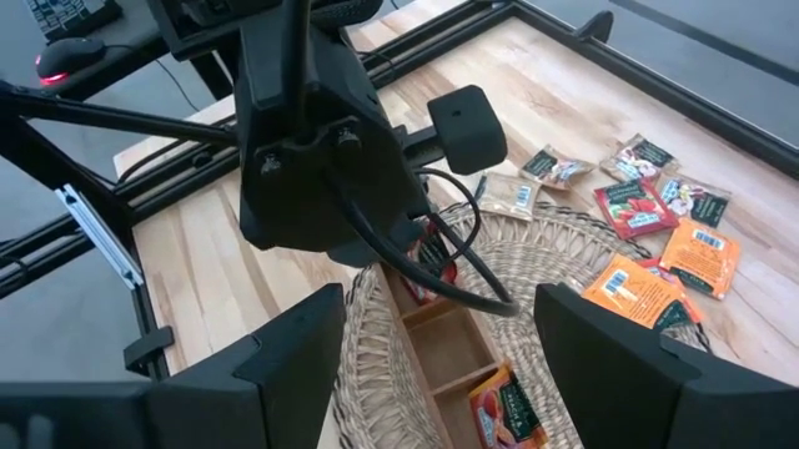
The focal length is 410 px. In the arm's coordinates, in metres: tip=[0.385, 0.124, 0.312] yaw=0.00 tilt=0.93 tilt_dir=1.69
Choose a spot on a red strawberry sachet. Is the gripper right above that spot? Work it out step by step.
Red strawberry sachet: at (637, 212)
Where the gripper would land: (466, 424)
Error right in the picture ~ 0.214 m
Error up in the picture ~ 0.220 m
Picture right, in the arm's axes = (cos(yaw), sin(yaw)) = (cos(0.00), sin(0.00)) = (1.000, 0.000)
Picture up, in the arm's axes = (-sin(yaw), cos(yaw)) = (0.000, 1.000)
Move = error right * picture right + error up * picture up = 0.214 * (1.000, 0.000) + 0.220 * (0.000, 1.000) = (0.214, 0.220) m
Target = tip + move = (0.385, 0.124) + (0.214, 0.220) = (0.599, 0.344) m
Distance to move = sqrt(0.214**2 + 0.220**2) = 0.307 m
Lined up (within 0.02 m)? 0.307 >= 0.02, so no
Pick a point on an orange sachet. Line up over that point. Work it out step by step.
Orange sachet: at (700, 257)
Where the gripper would land: (466, 424)
Error right in the picture ~ 0.260 m
Error up in the picture ~ 0.157 m
Picture right, in the arm's axes = (cos(yaw), sin(yaw)) = (cos(0.00), sin(0.00)) = (1.000, 0.000)
Picture up, in the arm's axes = (-sin(yaw), cos(yaw)) = (0.000, 1.000)
Move = error right * picture right + error up * picture up = 0.260 * (1.000, 0.000) + 0.157 * (0.000, 1.000) = (0.260, 0.157) m
Target = tip + move = (0.385, 0.124) + (0.260, 0.157) = (0.645, 0.281) m
Distance to move = sqrt(0.260**2 + 0.157**2) = 0.304 m
Lined up to begin with (within 0.02 m)? 0.304 >= 0.02, so no
